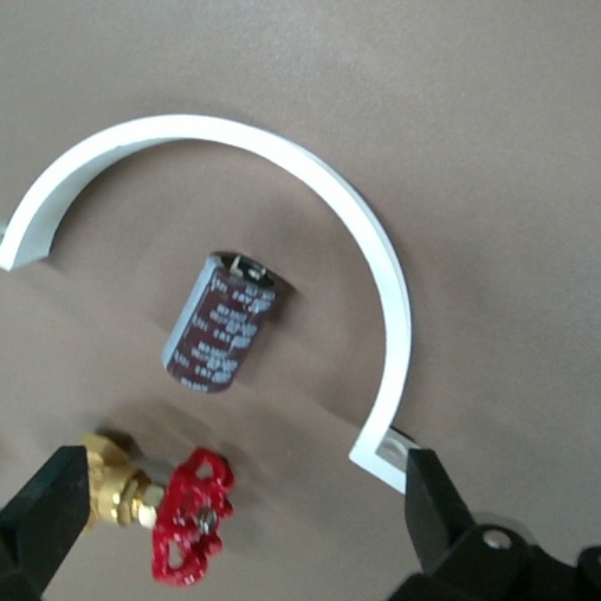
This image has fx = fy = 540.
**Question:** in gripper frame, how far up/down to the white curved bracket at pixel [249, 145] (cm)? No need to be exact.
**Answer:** 10 up

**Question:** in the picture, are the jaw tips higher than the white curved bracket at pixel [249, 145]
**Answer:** no

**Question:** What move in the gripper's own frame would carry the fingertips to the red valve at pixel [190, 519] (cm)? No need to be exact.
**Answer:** 2 to the left, 3 down, 3 forward

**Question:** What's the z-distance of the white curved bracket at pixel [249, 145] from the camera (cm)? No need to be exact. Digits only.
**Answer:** 18

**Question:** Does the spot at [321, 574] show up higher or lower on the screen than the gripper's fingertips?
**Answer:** lower

